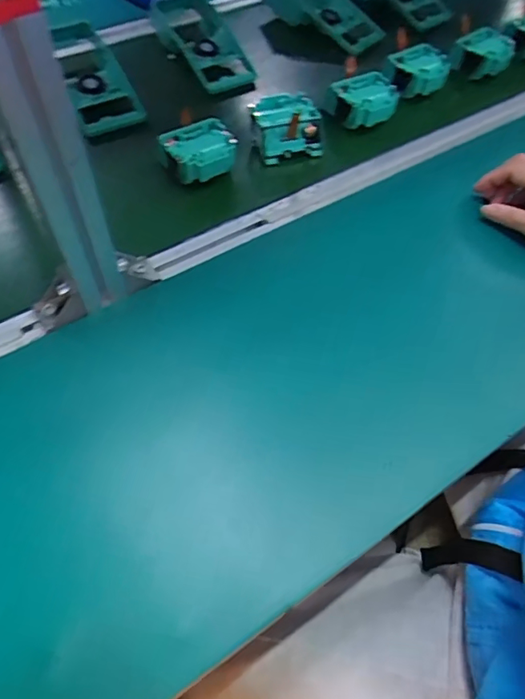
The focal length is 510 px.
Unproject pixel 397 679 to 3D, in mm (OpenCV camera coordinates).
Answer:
(135, 331, 510)

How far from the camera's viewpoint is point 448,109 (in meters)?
0.653

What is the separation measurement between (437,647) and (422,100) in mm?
651

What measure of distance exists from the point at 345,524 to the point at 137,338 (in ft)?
1.341

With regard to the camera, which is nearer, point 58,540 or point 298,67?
point 58,540

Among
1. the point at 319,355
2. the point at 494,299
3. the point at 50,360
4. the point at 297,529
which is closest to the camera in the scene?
the point at 50,360

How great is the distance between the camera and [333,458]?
2.349 feet

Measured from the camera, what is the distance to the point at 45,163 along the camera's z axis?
1.098 ft

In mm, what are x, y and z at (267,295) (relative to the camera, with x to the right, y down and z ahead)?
(6, -65, 604)

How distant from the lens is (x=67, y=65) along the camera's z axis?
0.706 metres

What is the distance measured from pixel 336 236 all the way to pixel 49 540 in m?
0.453

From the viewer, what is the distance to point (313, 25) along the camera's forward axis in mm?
761

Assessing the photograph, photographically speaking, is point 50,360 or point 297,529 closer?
point 50,360

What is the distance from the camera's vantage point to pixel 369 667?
0.523 metres

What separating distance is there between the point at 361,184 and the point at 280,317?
0.182m

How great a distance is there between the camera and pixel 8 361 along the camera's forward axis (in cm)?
45.2

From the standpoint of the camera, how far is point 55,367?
489mm

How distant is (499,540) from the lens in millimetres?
494

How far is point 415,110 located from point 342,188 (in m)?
0.170

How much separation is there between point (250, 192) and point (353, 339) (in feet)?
0.730

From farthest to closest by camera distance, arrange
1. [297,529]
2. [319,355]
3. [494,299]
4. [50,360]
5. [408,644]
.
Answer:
[297,529], [319,355], [494,299], [408,644], [50,360]

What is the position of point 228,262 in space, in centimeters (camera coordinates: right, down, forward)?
(-3.6, -9.5, 55.0)

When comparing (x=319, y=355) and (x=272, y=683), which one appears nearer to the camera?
(x=272, y=683)
